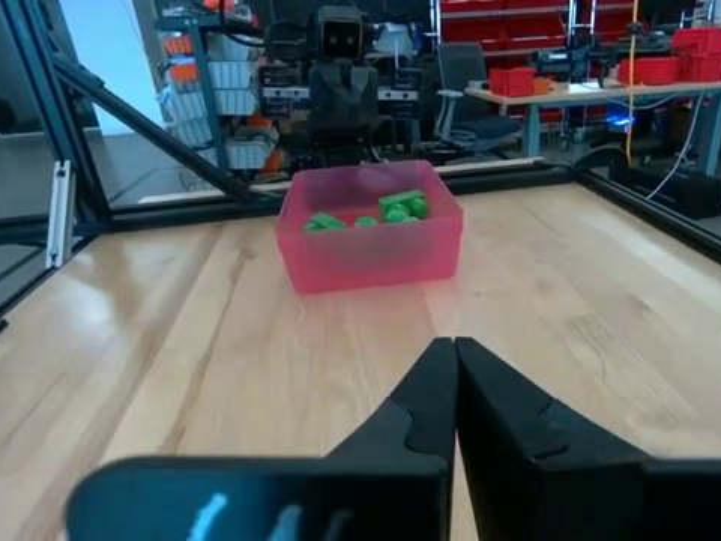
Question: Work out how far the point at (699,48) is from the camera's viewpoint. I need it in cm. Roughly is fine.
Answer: 226 centimeters

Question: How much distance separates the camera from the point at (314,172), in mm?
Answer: 535 millimeters

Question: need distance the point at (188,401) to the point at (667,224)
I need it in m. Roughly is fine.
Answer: 0.48 meters

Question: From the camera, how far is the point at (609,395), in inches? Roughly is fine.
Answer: 11 inches

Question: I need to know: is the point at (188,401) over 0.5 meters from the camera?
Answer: no

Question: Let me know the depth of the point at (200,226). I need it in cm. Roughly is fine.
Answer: 57 centimeters

